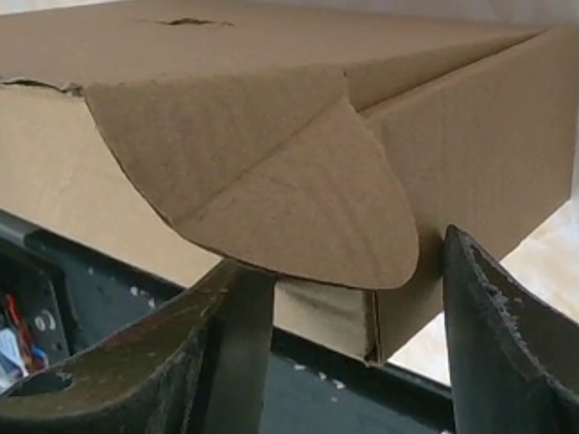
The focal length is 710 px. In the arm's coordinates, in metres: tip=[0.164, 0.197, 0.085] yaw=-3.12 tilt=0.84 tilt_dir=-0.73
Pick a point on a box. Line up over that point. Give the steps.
Box: pixel (309, 144)
Where the gripper would land: (360, 244)
Error right in the image ~ 0.006 m (measured parallel to the ground, though from here the point appears left of the landing spot)
Error up in the image ~ 0.029 m
Image right, in the arm's axes = (cos(yaw), sin(yaw)) = (cos(-3.12), sin(-3.12)) = (-1.000, -0.022)
Image up, in the arm's axes = (-sin(yaw), cos(yaw)) = (0.022, -1.000)
Move = error right * image right + error up * image up = 0.006 * (-1.000, -0.022) + 0.029 * (0.022, -1.000) = (-0.005, -0.029) m
New position = tip + move = (0.164, 0.197) + (-0.005, -0.029) = (0.159, 0.168) m
Length of the move = sqrt((-0.005)**2 + (-0.029)**2) = 0.029 m
Lined up before the move (within 0.02 m)? 0.029 >= 0.02, so no
